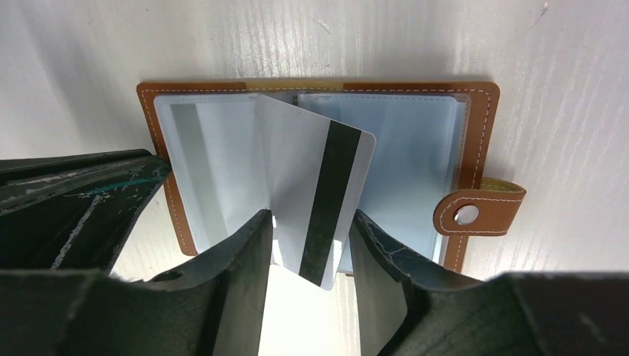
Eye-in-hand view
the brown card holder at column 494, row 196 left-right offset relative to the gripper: Right: 7 centimeters
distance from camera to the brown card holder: 13 centimeters
